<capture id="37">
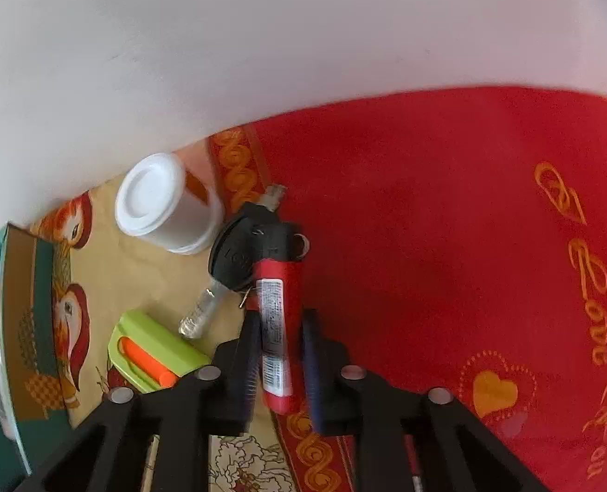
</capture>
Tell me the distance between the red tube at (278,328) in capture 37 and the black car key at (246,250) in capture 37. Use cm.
Approx. 4.4 cm.
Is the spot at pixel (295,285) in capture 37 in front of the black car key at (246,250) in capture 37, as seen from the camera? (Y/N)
Y.
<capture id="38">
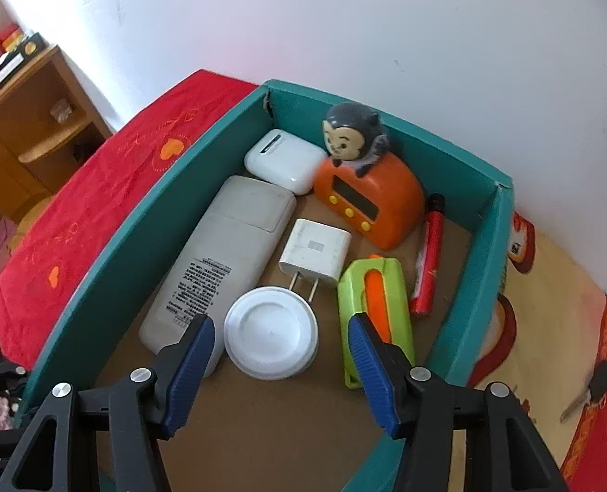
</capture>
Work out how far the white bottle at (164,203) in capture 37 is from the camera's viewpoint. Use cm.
Approx. 11.0 cm.
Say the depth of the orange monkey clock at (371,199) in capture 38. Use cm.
Approx. 15.5 cm.
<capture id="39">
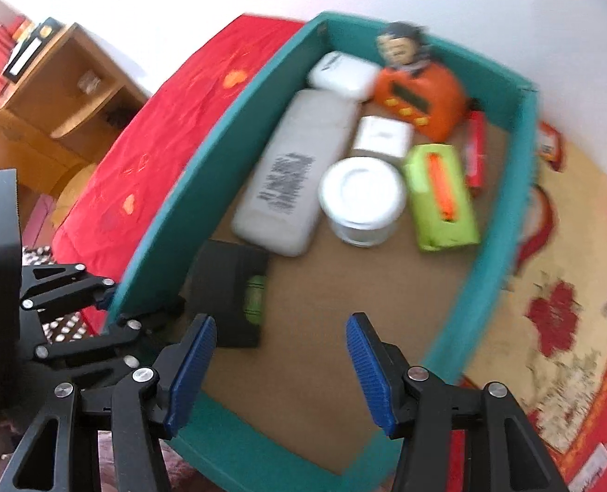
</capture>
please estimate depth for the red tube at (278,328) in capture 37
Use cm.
Approx. 10.6 cm.
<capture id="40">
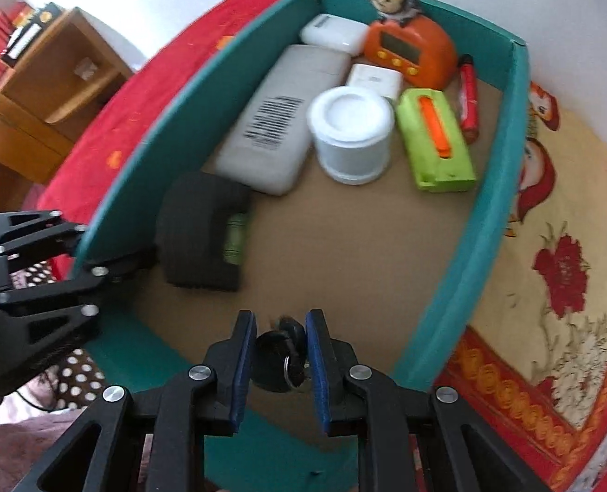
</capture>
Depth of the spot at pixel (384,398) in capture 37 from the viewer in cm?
Approx. 6.8 cm.
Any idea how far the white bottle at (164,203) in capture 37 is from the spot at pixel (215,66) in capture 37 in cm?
Approx. 7.7 cm.
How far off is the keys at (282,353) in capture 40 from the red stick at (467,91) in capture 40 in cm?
Approx. 20.0 cm.
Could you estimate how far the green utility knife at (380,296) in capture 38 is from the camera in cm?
Approx. 15.2 cm.
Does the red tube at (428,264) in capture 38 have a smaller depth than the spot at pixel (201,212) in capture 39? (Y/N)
Y.
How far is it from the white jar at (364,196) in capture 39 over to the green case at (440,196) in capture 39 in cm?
Approx. 5.8 cm.
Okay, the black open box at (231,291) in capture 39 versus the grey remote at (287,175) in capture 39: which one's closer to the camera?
The black open box.
